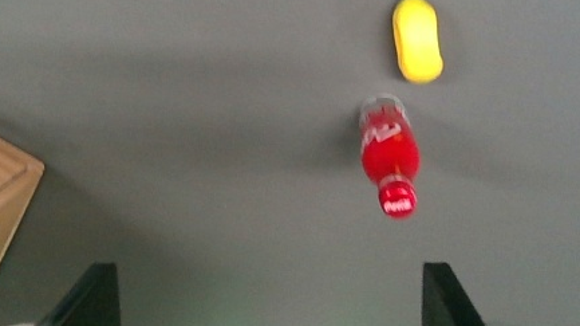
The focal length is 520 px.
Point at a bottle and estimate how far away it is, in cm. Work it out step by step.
Location: (390, 149)
Endpoints: (361, 158), (418, 155)
Size in pixels = √((418 − 361)² + (158 − 155)²) = 57 px
Real size ≈ 4.8 cm
Depth = focal length × real size / size in pixels = 520 × 4.8 / 57 = 43.8 cm
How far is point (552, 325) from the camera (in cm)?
64.1
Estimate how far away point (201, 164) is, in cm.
60.0
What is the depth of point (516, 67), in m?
0.54
